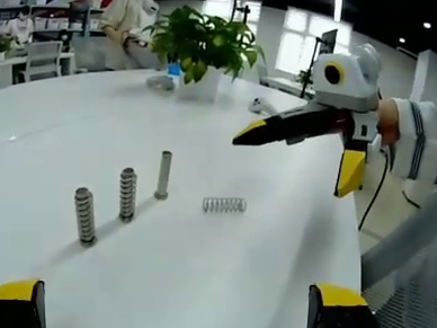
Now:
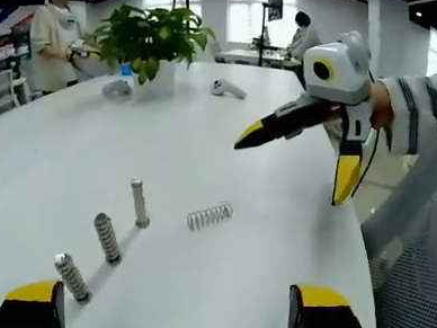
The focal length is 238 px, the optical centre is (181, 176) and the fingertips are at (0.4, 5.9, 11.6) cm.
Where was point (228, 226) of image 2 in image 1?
[240, 219]
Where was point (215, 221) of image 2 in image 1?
[229, 211]
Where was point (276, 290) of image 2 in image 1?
[278, 289]
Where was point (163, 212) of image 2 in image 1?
[182, 192]
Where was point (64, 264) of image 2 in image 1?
[84, 198]
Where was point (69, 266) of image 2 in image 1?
[88, 201]
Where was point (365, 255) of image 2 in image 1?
[360, 277]
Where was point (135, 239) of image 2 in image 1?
[151, 207]
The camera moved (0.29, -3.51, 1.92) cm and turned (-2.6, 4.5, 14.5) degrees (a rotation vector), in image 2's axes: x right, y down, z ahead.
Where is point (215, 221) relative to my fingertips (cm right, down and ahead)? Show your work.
In image 1: (229, 211)
Lens distortion: small
Without the rotation = (229, 211) rotated by (2.6, -4.5, -14.5) degrees = (216, 189)
Parallax in y = 189 − 221 = -32 px
Pixels from centre = 189 − 176 = 13 px
Depth = (focal length × move down − pixels from centre × move ahead) / parallax = (238 × (-3.51) − 13 × 1.92) / (-32) = (-835.38 − 24.96) / (-32) = -860.34 / (-32) = 26.9 cm
Right of the camera = (x − centre x) × depth / focal length = (215 − 181) × 26.9 / 238 = 3.8 cm
Down from the camera = (y − centre y) × depth / focal length = (221 − 176) × 26.9 / 238 = 5.1 cm
Offset = (right, down, depth) − fingertips = (3.8, 5.1, 26.9) − (0.4, 5.9, 11.6) = (3.4, -0.8, 15.3) cm
Would closing now pinch that exact spot? no
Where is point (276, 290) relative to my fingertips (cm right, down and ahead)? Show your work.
In image 1: (278, 289)
Lens distortion: too large to triangulate
Estimated depth ≈ 18.7 cm
Right of the camera ≈ 8.6 cm
Down from the camera ≈ 10.4 cm
Offset = (right, down, depth) − fingertips = (8.6, 10.4, 18.7) − (0.4, 5.9, 11.6) = (8.2, 4.5, 7.1) cm
Would closing now pinch that exact spot? no
